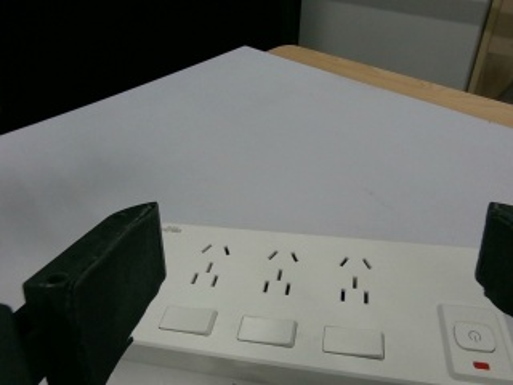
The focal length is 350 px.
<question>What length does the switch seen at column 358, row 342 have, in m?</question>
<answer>Roughly 0.029 meters</answer>
